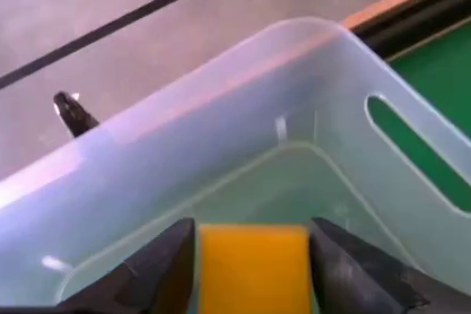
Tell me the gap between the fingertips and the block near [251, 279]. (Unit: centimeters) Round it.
2 centimeters
